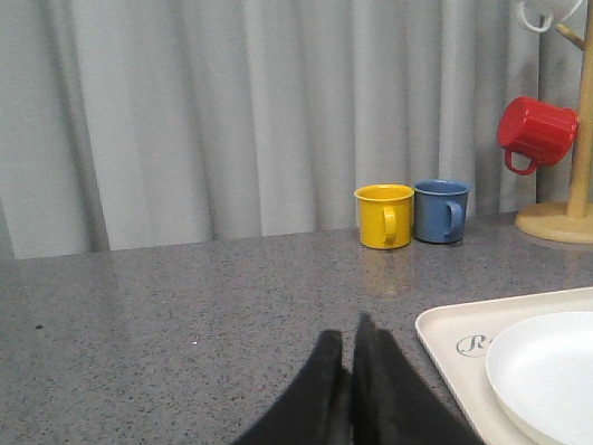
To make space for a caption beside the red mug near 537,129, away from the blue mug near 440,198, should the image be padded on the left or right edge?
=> right
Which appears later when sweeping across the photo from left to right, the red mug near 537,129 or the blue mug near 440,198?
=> the red mug
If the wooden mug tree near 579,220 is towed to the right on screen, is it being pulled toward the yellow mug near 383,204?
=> no
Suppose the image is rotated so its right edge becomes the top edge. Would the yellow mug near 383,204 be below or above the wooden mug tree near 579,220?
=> below
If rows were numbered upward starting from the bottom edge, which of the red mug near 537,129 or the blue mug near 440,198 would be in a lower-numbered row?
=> the blue mug
